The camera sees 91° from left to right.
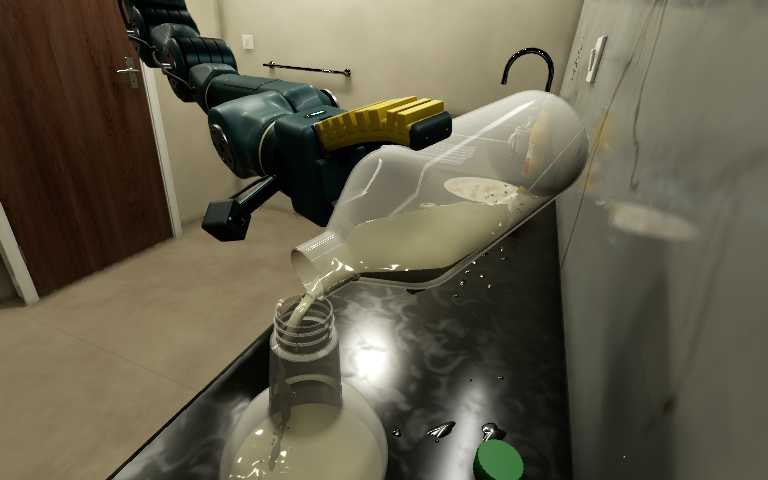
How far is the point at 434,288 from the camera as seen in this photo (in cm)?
54.5

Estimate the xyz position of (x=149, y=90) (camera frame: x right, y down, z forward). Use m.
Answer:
(-1.314, -0.838, 2.104)

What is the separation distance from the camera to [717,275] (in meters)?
0.176

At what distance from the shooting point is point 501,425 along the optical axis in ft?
1.138

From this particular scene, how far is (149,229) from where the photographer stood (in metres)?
2.318

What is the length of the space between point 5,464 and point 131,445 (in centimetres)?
33.7

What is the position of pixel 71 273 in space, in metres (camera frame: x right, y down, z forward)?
(-1.624, 0.174, 1.951)

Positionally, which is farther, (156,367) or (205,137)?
(205,137)

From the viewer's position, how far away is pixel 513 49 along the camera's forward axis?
200.9cm

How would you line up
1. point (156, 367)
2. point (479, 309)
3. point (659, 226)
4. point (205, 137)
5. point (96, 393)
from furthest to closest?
point (205, 137), point (156, 367), point (96, 393), point (479, 309), point (659, 226)

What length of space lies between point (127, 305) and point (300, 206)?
6.505ft

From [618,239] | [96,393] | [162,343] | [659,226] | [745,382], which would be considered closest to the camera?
[745,382]

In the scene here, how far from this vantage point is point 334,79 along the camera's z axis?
243.8 centimetres

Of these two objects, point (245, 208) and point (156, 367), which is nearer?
point (245, 208)

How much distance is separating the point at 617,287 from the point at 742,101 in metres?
0.165

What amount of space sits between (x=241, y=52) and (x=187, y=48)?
2432mm

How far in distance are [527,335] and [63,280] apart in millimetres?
2333

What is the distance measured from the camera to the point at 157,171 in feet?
7.477

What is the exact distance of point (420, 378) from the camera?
39.0 centimetres

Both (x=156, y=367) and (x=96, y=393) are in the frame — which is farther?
(x=156, y=367)

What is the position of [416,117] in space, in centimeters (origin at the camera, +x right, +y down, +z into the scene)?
(1.7, -6.3, 19.2)

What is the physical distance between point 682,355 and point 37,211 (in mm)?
2363

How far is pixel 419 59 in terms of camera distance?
2.201 metres
